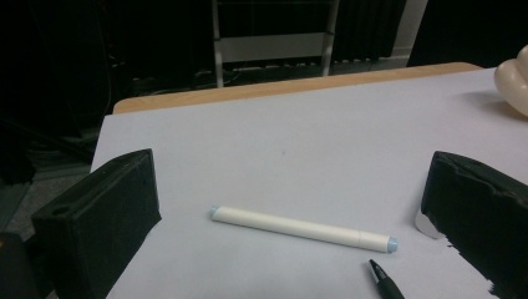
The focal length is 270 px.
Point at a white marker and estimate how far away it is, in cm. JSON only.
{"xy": [301, 228], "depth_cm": 21.3}
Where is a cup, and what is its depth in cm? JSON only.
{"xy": [513, 77], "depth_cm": 37.9}
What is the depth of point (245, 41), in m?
1.678
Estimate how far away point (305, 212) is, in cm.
23.9
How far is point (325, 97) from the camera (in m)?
0.434
